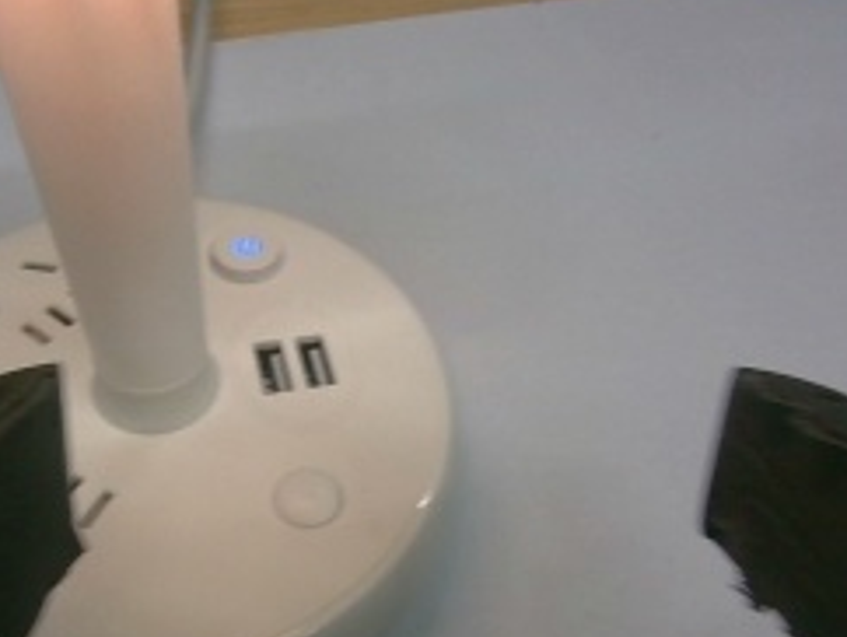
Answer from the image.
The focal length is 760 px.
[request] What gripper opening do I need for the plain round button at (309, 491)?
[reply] 1.2 cm
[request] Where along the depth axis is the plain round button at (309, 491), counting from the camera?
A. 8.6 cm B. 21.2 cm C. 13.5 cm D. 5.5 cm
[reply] C
